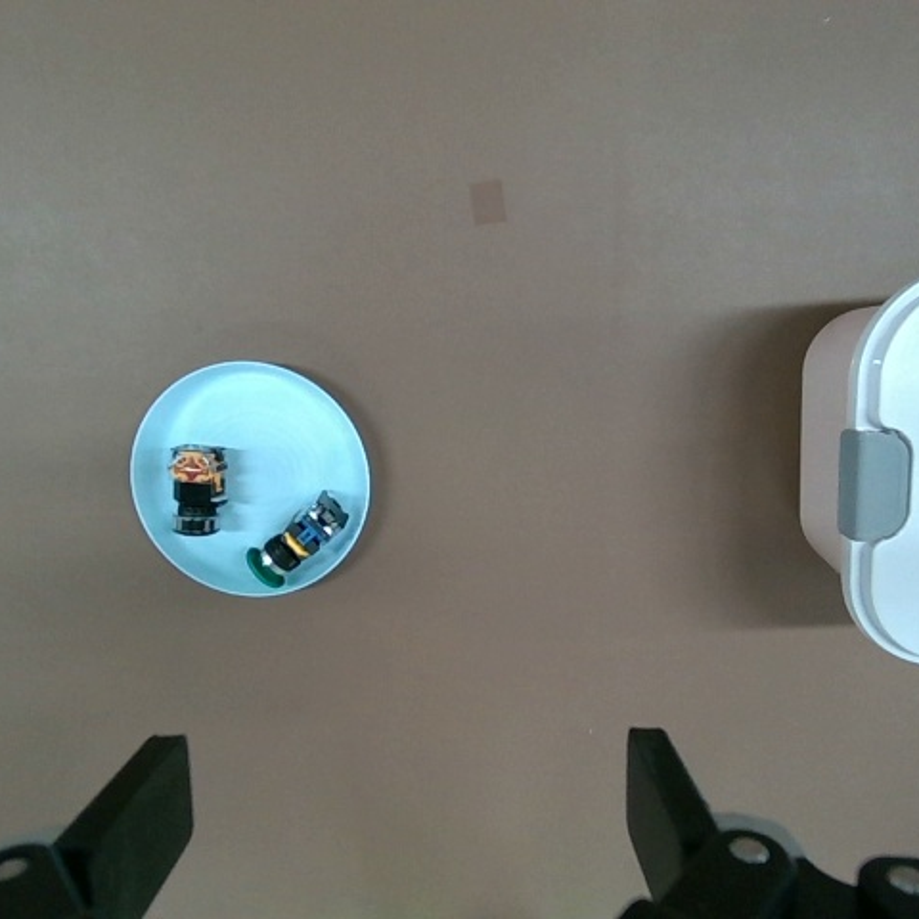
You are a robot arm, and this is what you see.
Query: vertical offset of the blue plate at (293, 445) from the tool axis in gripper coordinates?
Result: 4.3 centimetres up
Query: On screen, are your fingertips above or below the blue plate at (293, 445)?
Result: below
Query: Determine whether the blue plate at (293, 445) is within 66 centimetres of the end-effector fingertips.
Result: yes
